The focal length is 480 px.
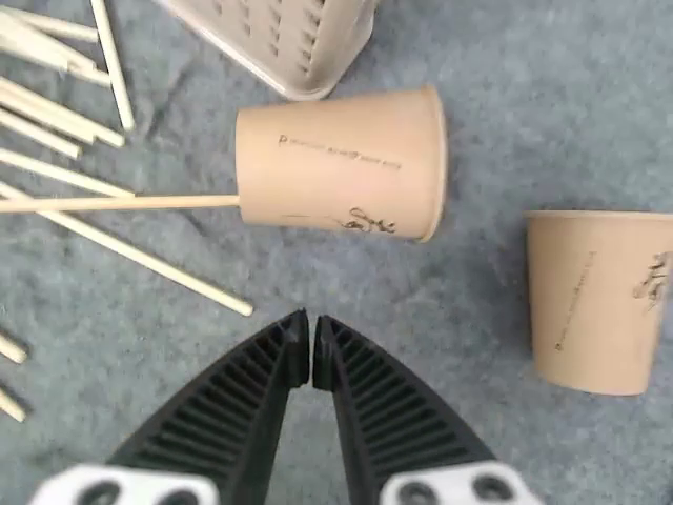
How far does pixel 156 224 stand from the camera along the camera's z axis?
0.242 m

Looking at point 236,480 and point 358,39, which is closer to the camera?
point 236,480

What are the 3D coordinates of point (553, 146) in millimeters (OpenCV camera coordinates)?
(130, -59, 282)

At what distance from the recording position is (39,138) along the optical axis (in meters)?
0.233

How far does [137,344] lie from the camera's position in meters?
0.238

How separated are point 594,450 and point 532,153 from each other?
177 millimetres

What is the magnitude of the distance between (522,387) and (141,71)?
10.52 inches

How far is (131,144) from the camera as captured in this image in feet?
0.793

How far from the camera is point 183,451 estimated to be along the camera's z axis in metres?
0.083

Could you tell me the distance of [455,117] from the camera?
0.273 m

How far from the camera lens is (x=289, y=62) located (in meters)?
0.225

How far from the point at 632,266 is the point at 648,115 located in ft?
0.445

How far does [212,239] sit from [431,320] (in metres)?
0.126

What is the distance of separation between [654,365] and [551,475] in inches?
3.60

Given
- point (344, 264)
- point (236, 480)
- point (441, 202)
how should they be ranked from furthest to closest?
point (344, 264)
point (441, 202)
point (236, 480)

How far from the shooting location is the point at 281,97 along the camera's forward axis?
255mm

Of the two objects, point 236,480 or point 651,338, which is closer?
point 236,480

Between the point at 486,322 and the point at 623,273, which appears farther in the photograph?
the point at 486,322

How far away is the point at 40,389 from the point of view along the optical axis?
22.9 cm

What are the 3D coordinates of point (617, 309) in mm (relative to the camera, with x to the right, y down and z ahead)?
(129, 28, 218)

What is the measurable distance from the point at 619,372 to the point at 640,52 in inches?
7.92

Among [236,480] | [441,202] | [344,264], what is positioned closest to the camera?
[236,480]

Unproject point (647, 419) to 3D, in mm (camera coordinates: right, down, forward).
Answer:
(188, 102, 285)
